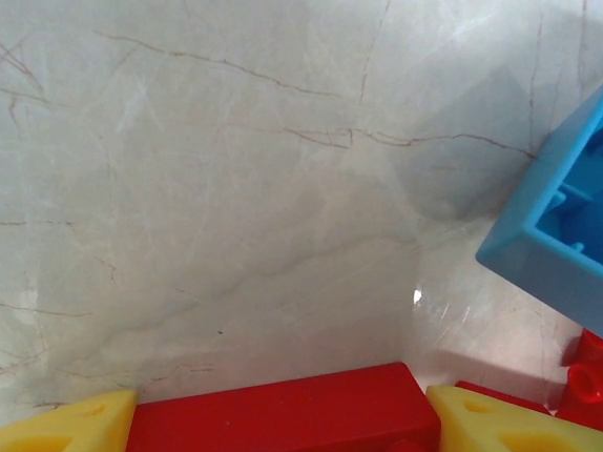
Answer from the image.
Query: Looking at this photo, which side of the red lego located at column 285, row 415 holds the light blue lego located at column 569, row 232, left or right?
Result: right
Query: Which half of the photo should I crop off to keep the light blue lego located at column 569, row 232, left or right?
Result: left
